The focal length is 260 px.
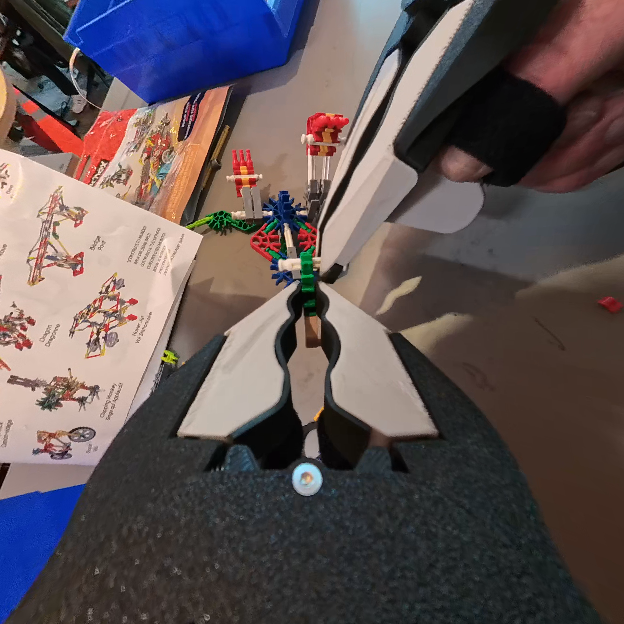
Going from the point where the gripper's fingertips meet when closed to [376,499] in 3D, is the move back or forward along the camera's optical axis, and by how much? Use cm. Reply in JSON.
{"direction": "back", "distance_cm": 10.3}

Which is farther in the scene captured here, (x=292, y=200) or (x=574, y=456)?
(x=292, y=200)

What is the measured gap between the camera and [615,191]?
159mm

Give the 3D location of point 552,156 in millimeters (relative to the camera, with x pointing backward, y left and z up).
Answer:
(-110, -100, 65)

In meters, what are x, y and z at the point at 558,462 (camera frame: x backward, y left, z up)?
(-0.143, -0.135, -0.082)

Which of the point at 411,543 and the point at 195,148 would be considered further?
the point at 195,148

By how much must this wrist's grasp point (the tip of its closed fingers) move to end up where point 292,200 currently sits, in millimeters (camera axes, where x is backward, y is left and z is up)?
(-73, 16, 81)

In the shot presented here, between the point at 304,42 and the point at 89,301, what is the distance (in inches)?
14.18

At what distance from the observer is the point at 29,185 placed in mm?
153

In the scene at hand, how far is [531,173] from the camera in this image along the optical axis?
0.12 metres

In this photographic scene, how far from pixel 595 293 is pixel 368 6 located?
348 millimetres

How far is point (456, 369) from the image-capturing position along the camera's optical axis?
0.17 meters

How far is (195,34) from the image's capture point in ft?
0.95

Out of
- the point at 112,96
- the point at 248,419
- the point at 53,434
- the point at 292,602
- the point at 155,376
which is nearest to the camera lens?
the point at 292,602

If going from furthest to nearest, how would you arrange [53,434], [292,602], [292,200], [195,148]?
[195,148]
[292,200]
[53,434]
[292,602]

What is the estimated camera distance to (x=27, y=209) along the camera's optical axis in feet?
0.50

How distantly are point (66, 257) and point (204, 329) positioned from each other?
128 mm

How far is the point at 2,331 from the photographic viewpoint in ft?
0.49

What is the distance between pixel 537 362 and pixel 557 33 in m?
0.15

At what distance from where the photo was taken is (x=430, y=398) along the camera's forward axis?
2.81 inches

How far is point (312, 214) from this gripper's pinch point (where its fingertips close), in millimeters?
97

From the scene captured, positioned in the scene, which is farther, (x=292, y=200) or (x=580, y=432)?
(x=292, y=200)

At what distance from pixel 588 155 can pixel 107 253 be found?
0.25 m

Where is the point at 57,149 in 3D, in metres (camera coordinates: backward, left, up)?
(-2.710, 2.639, 1.687)

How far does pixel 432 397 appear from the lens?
0.237 ft

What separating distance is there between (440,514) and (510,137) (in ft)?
0.35

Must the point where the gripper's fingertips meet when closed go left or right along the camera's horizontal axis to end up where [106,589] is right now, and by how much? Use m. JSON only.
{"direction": "left", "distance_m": 0.031}
